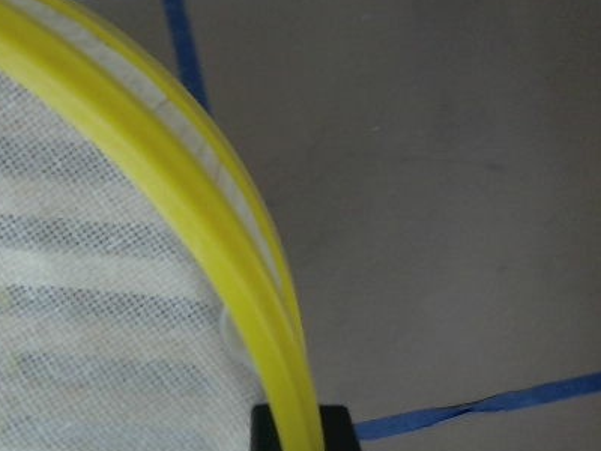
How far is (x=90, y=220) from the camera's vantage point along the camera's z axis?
155mm

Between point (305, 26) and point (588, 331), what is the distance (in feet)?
0.656

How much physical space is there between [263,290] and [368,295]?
22.2cm

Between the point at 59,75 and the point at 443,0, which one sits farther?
the point at 443,0

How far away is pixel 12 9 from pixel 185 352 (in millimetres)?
87

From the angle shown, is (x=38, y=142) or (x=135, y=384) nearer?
(x=38, y=142)

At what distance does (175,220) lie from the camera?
117 mm

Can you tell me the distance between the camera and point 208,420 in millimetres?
170

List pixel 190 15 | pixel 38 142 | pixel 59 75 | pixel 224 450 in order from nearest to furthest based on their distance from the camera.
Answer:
pixel 59 75, pixel 38 142, pixel 224 450, pixel 190 15

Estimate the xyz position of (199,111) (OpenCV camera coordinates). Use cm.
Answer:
(-2.1, -2.3, 14.0)

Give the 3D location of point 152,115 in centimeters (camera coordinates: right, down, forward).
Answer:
(-2.5, -1.9, 11.6)

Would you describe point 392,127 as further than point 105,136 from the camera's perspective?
Yes

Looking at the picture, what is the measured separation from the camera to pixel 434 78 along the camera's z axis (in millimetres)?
328

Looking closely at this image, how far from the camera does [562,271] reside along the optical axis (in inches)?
13.65

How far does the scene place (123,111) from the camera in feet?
0.367

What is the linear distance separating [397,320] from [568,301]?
83mm

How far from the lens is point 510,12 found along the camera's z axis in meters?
0.327

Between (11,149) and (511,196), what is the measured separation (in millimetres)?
251

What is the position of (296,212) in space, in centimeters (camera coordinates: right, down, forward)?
(-0.2, -0.6, 33.3)

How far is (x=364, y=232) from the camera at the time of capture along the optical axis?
0.337 m

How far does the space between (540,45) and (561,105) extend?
1.17 inches

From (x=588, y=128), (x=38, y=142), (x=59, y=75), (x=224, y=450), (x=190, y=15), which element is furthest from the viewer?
(x=588, y=128)

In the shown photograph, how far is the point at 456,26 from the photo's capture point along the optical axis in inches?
12.82
